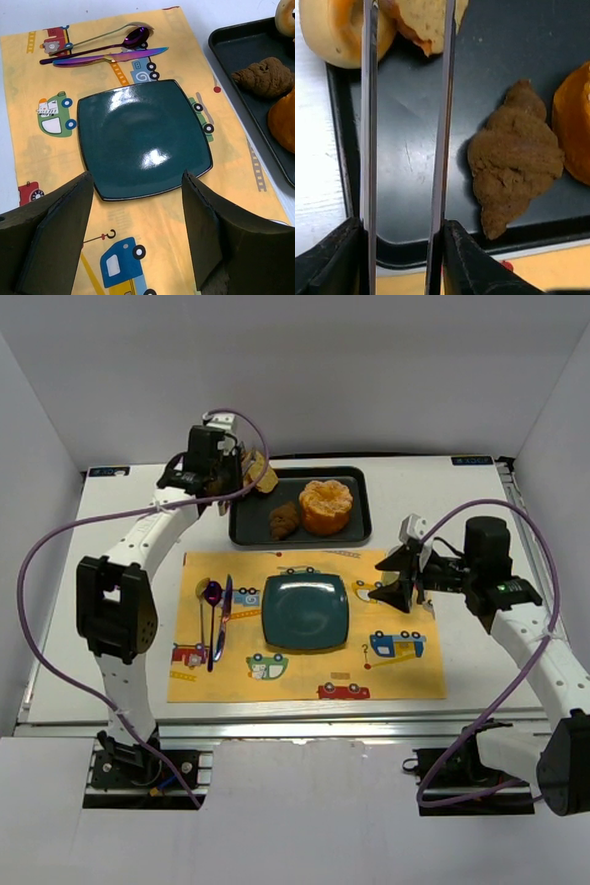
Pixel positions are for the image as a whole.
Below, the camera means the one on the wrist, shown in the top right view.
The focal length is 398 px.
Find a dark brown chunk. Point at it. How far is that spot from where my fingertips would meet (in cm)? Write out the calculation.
Where the fingertips would meet: pixel (402, 228), depth ≈ 14.9 cm
Dark brown chunk: pixel (513, 155), depth ≈ 27.8 cm
Ahead = object depth − fingertip depth = 27.8 − 14.9 = 12.9 cm
Right of the fingertips ≈ 7.3 cm
Down from the fingertips ≈ -3.7 cm
Distance = √(ahead² + right² + down²) = √(12.9² + 7.3² + (-3.7)²) = 15.3 cm
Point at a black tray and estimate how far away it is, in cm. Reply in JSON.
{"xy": [404, 139], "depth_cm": 32.0}
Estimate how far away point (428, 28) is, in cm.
28.5
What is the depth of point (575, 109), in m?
0.29
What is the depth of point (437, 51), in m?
0.30
